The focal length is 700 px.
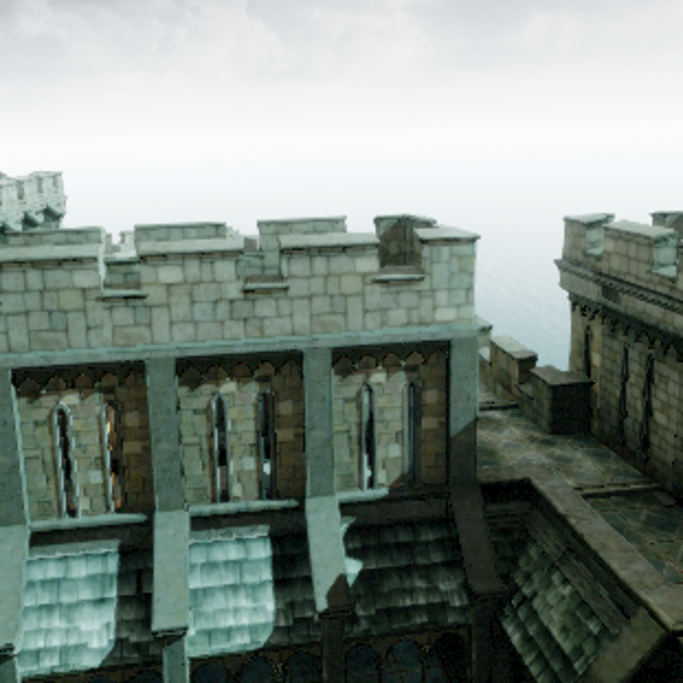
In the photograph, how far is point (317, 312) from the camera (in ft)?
47.4

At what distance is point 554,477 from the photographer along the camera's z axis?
54.5 feet

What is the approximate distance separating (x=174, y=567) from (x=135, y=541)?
1275 millimetres

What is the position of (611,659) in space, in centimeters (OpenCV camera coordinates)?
(435, 509, 1222)

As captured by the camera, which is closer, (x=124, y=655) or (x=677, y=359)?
(x=124, y=655)

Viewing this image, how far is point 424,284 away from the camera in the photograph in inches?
580

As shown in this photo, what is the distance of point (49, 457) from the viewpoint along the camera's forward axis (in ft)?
47.6

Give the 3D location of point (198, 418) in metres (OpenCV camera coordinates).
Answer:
(-3.03, 1.56, 14.87)

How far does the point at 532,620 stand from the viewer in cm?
1483

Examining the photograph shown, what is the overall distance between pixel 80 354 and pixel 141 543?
441 centimetres

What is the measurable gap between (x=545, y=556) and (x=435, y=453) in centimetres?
302

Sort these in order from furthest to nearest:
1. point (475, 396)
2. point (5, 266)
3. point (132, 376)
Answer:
point (475, 396)
point (132, 376)
point (5, 266)

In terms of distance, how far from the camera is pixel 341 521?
16059mm

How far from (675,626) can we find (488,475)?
5.59 metres

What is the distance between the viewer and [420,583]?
1576 cm

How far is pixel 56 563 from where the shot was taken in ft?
48.9

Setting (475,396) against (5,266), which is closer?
(5,266)

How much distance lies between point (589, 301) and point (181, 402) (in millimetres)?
11509

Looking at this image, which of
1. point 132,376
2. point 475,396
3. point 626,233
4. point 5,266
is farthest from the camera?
point 626,233

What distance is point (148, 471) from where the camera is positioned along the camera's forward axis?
15.0 metres

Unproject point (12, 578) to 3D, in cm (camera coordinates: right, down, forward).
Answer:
(-654, 462, 1413)

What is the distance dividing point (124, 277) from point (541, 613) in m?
11.7

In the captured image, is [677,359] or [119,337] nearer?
[119,337]
